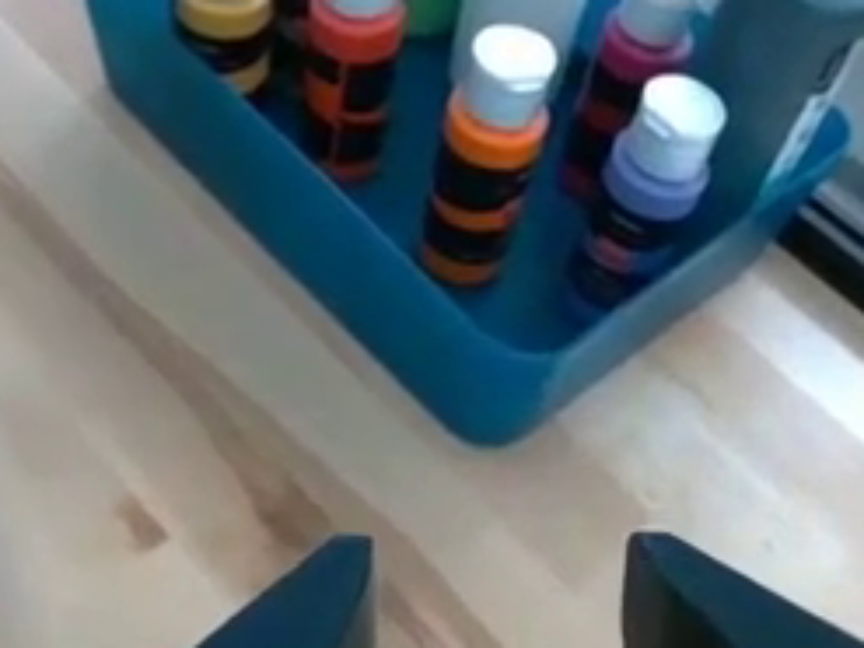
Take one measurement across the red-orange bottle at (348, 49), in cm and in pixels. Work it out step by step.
Physical size ≈ 3.1 cm
Edges: (310, 47), (397, 53)
Size in pixels = sqrt((397 - 310)^2 + (53 - 47)^2) = 87 px
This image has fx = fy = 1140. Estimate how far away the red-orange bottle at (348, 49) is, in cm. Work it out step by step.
Distance from the camera = focal length * physical size / size in pixels = 1140 * 3.1 / 87 = 40.6 cm
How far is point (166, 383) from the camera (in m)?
0.393
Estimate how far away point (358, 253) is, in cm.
37.1
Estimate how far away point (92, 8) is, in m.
0.428
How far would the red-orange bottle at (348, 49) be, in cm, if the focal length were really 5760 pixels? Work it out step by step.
Distance from the camera = focal length * physical size / size in pixels = 5760 * 3.1 / 87 = 205.2 cm
